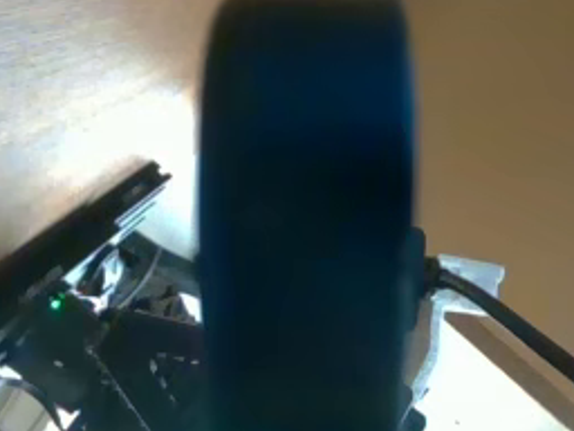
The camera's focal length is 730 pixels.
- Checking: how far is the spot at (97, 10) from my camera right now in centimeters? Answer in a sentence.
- Measured from the camera, the spot at (97, 10) is 31.4 cm away.
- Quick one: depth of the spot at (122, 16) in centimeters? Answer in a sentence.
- The spot at (122, 16) is at a depth of 34.3 cm.
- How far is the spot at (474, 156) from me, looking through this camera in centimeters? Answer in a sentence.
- In this image, the depth of the spot at (474, 156) is roughly 87.6 cm.
